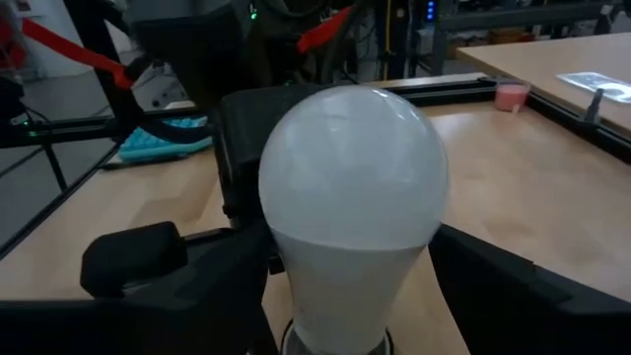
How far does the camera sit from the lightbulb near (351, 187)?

The lightbulb near (351, 187) lies at roughly 8.1 cm from the camera.

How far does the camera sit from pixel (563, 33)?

Pixel (563, 33) lies at roughly 210.7 cm from the camera.

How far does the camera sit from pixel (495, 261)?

Pixel (495, 261) lies at roughly 7.5 cm from the camera.

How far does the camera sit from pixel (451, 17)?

Pixel (451, 17) lies at roughly 195.2 cm from the camera.

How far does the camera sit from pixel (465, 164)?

Pixel (465, 164) lies at roughly 41.3 cm from the camera.

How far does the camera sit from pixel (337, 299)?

Pixel (337, 299) lies at roughly 9.8 cm from the camera.

